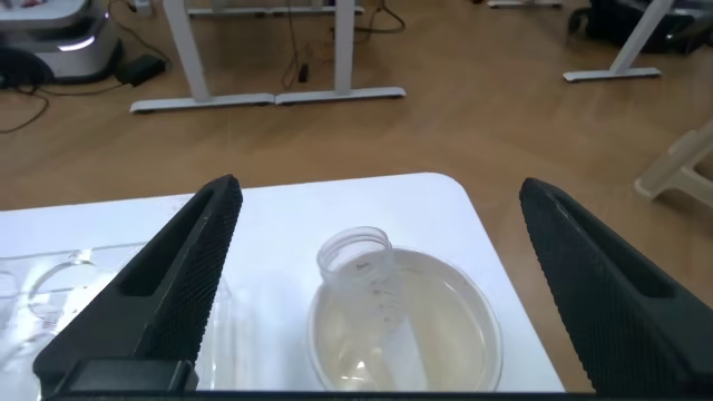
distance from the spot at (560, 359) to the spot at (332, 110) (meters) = 1.2
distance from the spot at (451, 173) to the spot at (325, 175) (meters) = 0.5
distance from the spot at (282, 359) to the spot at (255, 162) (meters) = 1.2
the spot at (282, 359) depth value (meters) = 0.2
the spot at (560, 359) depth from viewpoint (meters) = 0.9
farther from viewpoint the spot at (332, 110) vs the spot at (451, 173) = spot at (332, 110)
